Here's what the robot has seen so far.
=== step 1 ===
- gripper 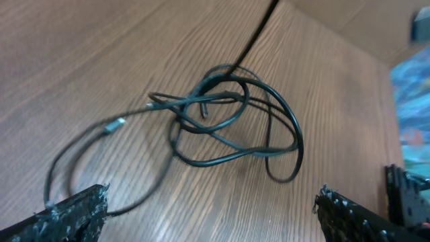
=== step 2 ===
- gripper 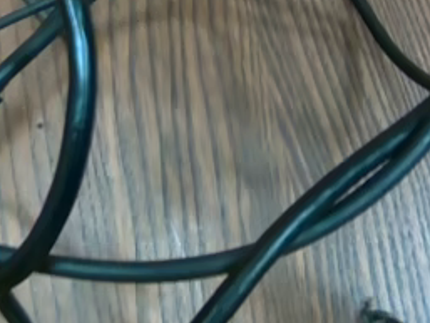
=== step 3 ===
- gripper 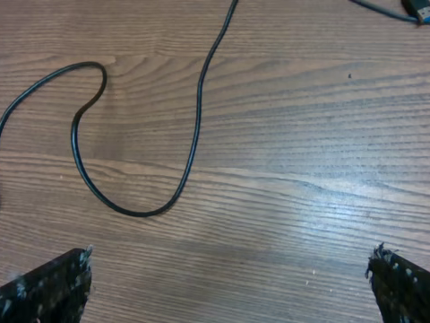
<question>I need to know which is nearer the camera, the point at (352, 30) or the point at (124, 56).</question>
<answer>the point at (352, 30)</answer>
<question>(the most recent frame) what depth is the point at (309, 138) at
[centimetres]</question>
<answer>I'd say 27.3 cm.</answer>
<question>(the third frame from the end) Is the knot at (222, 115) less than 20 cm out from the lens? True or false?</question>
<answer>false</answer>
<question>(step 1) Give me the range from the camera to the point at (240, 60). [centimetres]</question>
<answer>It's roughly 44.2 cm from the lens.</answer>
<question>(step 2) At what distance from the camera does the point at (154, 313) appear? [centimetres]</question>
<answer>Approximately 21.2 cm.</answer>
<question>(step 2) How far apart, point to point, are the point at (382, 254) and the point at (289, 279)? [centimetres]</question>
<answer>Around 3.5 cm.</answer>
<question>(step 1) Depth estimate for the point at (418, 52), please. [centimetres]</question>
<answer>Depth: 64.0 cm.</answer>
